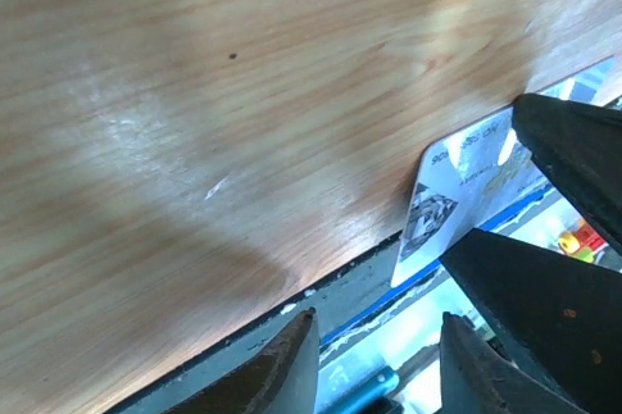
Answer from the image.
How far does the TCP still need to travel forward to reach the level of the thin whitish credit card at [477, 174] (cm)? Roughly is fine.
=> approx. 4 centimeters
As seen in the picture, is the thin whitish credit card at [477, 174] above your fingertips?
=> yes
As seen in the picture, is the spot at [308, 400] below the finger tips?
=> yes
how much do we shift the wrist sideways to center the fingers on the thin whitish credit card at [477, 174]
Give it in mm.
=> 28 millimeters to the right
